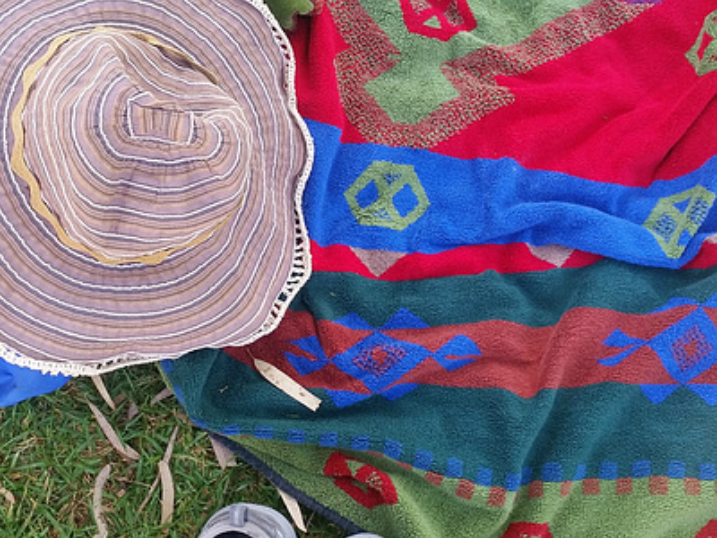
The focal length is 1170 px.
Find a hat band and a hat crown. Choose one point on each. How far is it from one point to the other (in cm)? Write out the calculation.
Hat band: at (33, 178), depth ≈ 73.3 cm
Hat crown: at (128, 146), depth ≈ 68.1 cm
Gap in the image plane ≈ 6.8 cm
Depth gap = 73.3 - 68.1 = 5.2 cm
Distance = sqrt(gap in the image plane^2 + depth gap^2) = sqrt(6.8^2 + 5.2^2) = 8.6 cm
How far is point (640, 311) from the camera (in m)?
1.045
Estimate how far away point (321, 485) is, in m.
1.045
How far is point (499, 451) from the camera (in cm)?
102.5
